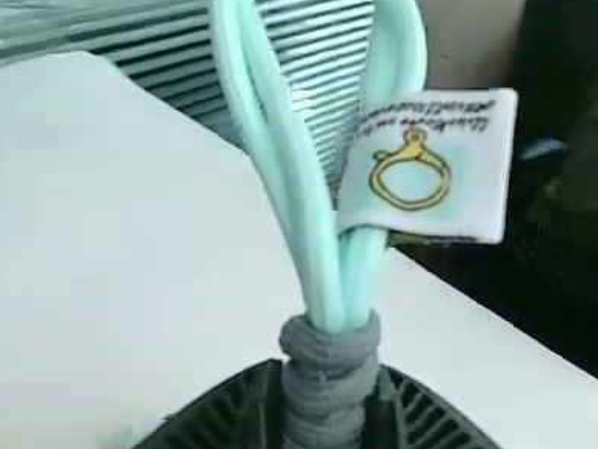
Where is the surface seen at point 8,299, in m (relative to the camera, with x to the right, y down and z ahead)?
(-0.201, 0.052, 0.499)

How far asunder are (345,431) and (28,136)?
60.5 centimetres

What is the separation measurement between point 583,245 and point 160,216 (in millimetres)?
499

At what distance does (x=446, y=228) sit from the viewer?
0.11 meters

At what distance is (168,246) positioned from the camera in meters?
0.57

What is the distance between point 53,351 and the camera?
0.47 meters

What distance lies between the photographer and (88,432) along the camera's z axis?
0.42 m

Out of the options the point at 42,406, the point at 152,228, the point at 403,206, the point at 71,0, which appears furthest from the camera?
the point at 71,0

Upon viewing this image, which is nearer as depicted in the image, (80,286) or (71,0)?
(80,286)

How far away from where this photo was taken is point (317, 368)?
11.9 cm

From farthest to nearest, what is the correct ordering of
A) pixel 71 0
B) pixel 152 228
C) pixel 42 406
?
pixel 71 0 > pixel 152 228 > pixel 42 406

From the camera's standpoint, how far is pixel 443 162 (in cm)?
11.6

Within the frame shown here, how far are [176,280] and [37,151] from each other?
20.1 centimetres

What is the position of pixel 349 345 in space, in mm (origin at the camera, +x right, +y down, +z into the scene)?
(9, 21, 118)

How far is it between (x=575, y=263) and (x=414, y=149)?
769mm

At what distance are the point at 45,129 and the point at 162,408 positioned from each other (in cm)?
33.6

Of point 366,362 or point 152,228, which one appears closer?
point 366,362

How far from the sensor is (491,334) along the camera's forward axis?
1.776 ft

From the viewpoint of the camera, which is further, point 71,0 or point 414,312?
point 71,0

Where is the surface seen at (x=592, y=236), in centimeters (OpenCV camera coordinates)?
(34.2, 1.3, 78.7)

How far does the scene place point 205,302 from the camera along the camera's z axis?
1.724 feet

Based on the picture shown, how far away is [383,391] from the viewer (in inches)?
4.80

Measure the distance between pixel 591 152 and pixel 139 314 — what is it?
529 millimetres
